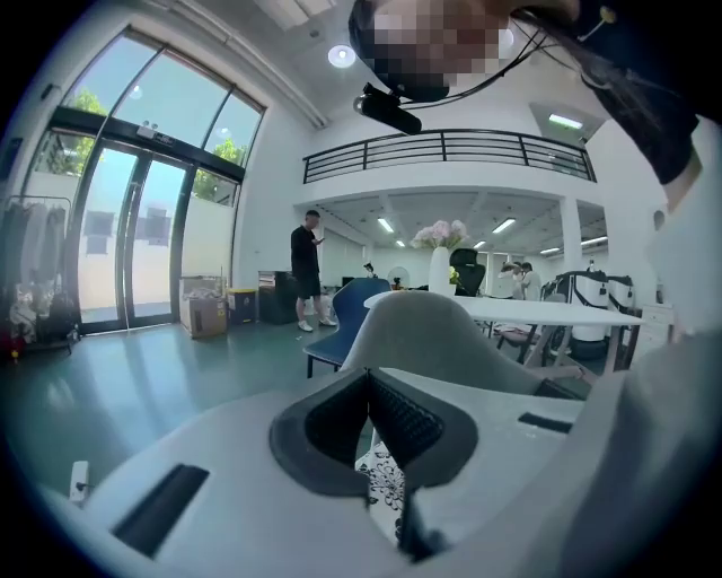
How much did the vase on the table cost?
The photo can't tell us what the vase cost.
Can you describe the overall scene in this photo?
A fisheye view shows a bright, high-ceilinged indoor space with tall glass doors on the left and a railed balcony above. Chairs stand around a white table with a vase of flowers, and several people are in the room. A dark gripper-like device is in the foreground, and a person with a pixelated face leans in at the top.
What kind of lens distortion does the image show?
Strong fisheye distortion with dark corners
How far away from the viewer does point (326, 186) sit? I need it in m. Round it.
~3.1 meters
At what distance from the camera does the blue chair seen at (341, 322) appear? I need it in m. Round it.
~1.2 meters
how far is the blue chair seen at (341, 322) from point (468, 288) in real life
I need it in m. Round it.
~1.3 meters
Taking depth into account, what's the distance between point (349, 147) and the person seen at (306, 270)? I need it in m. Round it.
~2.8 meters
